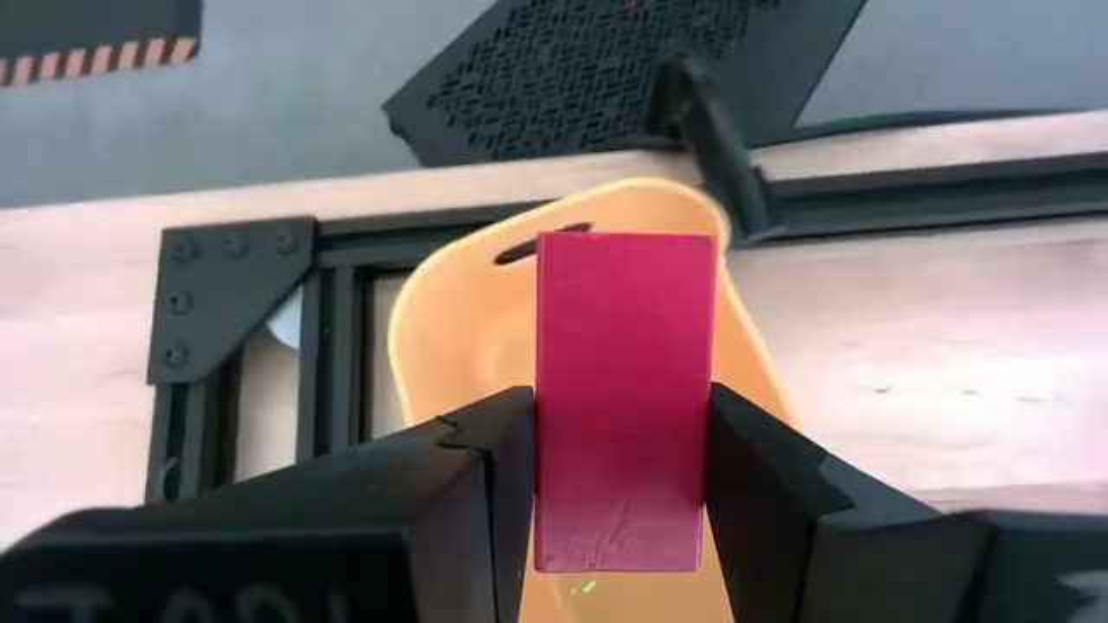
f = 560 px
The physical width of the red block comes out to 2.9 cm.
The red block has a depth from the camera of 9.7 cm.
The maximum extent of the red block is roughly 5.8 cm.
